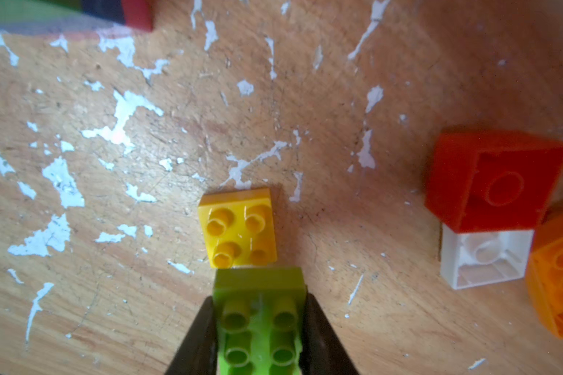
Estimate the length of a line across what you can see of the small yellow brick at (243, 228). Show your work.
True span ≈ 3.0 cm
Opposite edges: (203, 233), (273, 225)
Apparent span = √((273 − 203)² + (233 − 225)²) = 70 px
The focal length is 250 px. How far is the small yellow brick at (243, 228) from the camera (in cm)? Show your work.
Distance from the camera = focal length × true span ÷ apparent span = 250 × 3.0 ÷ 70 = 10.7 cm
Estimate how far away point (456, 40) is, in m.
0.092
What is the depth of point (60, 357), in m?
0.151
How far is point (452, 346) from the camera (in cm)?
15.1
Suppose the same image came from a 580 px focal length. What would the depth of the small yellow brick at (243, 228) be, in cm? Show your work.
Distance from the camera = focal length × true span ÷ apparent span = 580 × 3.0 ÷ 70 = 24.9 cm
